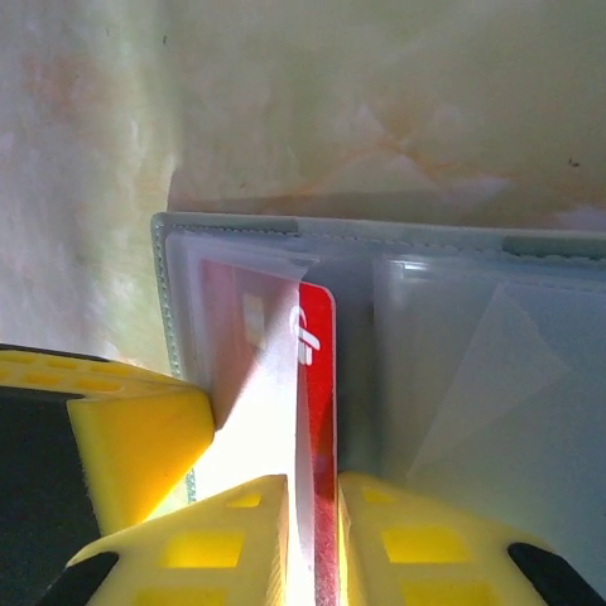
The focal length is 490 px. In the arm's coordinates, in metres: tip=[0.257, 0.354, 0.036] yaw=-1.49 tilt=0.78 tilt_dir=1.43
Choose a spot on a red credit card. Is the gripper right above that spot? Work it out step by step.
Red credit card: pixel (320, 360)
Spot straight below the gripper: (328, 484)
Error right in the picture ≈ -0.002 m
Error up in the picture ≈ 0.025 m
Picture right, in the arm's axes = (cos(yaw), sin(yaw)) = (cos(-1.49), sin(-1.49)) = (0.081, -0.997)
Picture up, in the arm's axes = (-sin(yaw), cos(yaw)) = (0.997, 0.081)
Move = error right × picture right + error up × picture up = -0.002 × (0.081, -0.997) + 0.025 × (0.997, 0.081) = (0.025, 0.004) m
New position = tip + move = (0.257, 0.354) + (0.025, 0.004) = (0.282, 0.358) m
Length of the move = √(0.025² + 0.004²) = 0.025 m
Lined up (within 0.02 m)? 0.025 ≥ 0.02, so no
